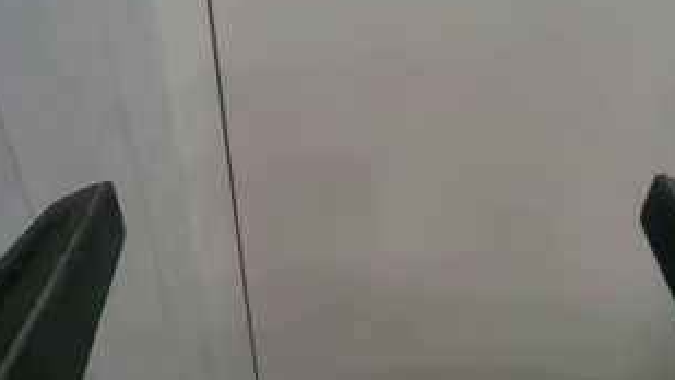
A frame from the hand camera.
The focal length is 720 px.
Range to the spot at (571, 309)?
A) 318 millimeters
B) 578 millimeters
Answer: B)
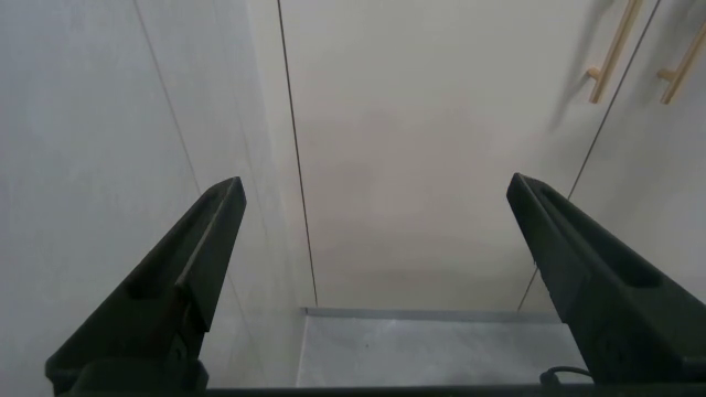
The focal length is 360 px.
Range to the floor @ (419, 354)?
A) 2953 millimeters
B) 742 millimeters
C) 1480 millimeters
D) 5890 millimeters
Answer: B)
